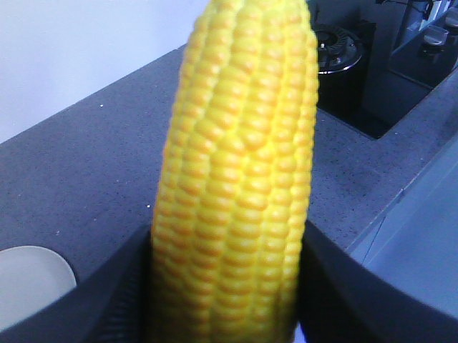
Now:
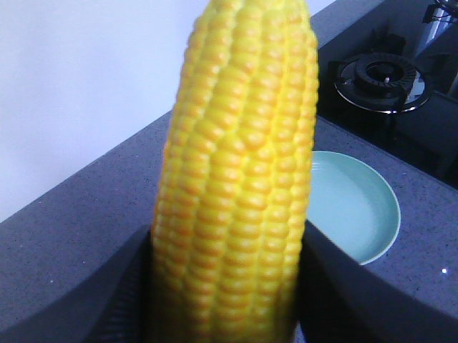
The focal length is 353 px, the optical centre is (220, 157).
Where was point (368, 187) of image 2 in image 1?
hidden
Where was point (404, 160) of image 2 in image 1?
[324, 108]
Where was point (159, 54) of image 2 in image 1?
[122, 16]
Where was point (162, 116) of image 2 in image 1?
[128, 73]
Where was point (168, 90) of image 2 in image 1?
[133, 50]
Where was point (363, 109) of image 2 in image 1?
hidden
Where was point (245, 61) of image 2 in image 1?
moved
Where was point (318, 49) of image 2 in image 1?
hidden
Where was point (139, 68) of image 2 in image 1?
[104, 27]
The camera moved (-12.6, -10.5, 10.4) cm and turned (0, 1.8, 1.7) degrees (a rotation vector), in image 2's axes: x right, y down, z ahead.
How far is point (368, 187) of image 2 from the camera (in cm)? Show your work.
In image 1: hidden, so can't triangulate
Depth by eye ≈ 54.5 cm
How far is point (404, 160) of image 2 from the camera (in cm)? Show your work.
In image 1: (324, 108)
Lens distortion: small
Corrected for the turn = (324, 108) rotated by (0, -1.8, -1.7) degrees = (311, 106)
Parallax in x = 311 - 404 = -93 px
Pixels from centre = 311 - 220 = 91 px
Depth = (focal length × move right - pixels from centre × move ahead) / parallax = (353 × (-12.6) - 91 × 10.4) / (-93) = (-4447.8 - 946.4) / (-93) = -5394.2 / (-93) = 58.0 cm
